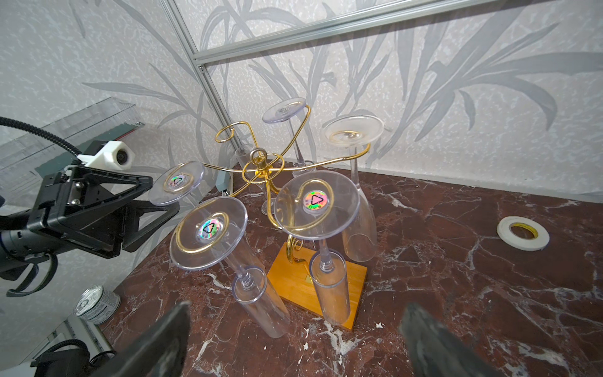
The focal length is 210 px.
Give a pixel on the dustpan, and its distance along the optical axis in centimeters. No dustpan in view, so I can't say.
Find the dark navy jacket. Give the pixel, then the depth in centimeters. I can't tell, because I don't see any dark navy jacket.
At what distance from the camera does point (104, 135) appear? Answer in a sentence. I'd estimate 58.8 centimeters.
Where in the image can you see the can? (94, 305)
